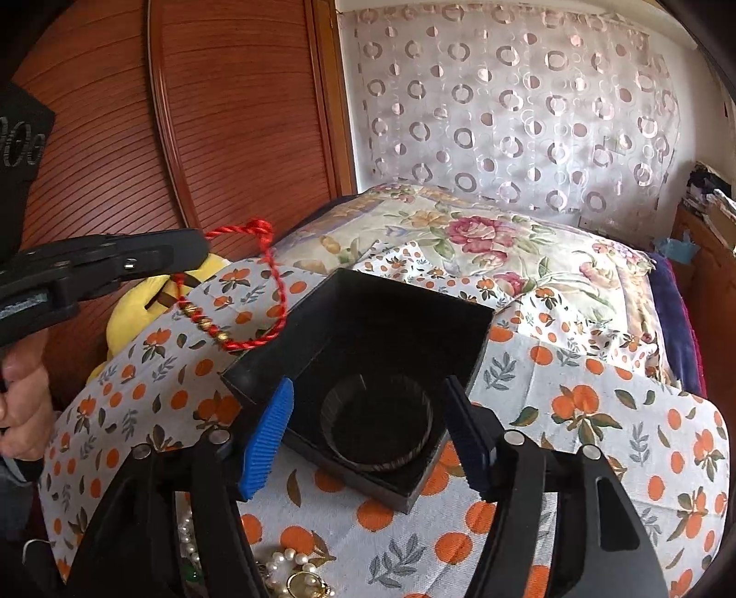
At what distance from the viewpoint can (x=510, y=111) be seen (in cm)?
126.5

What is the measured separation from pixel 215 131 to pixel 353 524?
0.99 metres

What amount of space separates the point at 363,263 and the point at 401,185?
2.421 ft

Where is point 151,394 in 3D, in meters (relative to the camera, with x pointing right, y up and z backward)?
(-0.211, -0.083, -0.210)

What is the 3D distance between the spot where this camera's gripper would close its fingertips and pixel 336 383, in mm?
81

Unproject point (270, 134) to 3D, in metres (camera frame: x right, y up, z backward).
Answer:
(-0.351, 0.649, -0.853)

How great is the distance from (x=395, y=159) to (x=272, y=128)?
4.255ft

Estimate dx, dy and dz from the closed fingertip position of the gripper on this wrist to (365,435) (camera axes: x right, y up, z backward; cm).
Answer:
(-0.2, -4.5, -4.3)

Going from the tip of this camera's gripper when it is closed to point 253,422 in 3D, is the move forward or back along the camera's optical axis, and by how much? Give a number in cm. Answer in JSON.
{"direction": "back", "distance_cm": 4.8}

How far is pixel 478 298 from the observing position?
2.175ft

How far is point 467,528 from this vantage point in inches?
4.59

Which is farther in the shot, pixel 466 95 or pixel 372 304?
pixel 466 95

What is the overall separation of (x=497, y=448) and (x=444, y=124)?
2.03m

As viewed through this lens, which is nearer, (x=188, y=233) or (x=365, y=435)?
(x=188, y=233)

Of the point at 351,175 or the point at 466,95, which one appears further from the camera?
the point at 351,175

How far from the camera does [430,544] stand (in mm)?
113

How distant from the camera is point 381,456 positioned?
0.16 m

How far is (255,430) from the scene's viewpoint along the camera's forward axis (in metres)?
0.08

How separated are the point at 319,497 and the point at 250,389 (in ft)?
0.27

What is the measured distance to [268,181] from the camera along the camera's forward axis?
92.8 cm

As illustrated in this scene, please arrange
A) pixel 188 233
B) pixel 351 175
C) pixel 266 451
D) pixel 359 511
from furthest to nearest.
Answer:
pixel 351 175 → pixel 359 511 → pixel 188 233 → pixel 266 451

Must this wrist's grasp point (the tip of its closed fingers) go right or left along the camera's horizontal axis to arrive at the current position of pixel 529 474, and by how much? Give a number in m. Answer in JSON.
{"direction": "right", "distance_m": 0.042}

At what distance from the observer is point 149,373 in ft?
0.76

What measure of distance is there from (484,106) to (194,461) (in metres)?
2.01

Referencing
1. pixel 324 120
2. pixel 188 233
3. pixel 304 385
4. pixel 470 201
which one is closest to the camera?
pixel 188 233

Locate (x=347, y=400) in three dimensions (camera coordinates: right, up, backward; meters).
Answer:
(-0.013, -0.063, -0.192)

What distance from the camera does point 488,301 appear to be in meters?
0.66
